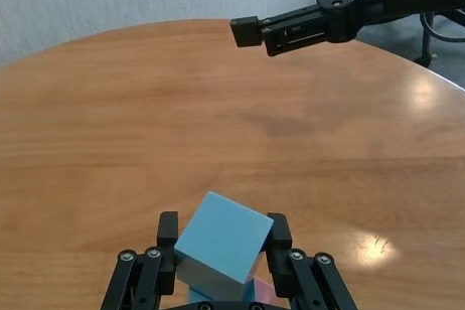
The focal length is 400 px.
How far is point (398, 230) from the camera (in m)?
0.249
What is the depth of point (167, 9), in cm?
71.2
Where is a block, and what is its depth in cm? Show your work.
Position in the image: (218, 246)
Edges: (200, 291), (239, 204)
Size in the image = sqrt((239 - 200)^2 + (291 - 204)^2) = 95 px
Actual size: about 4.0 cm
Depth = focal length * actual size / size in the image = 400 * 4.0 / 95 = 16.8 cm
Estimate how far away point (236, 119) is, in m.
0.343
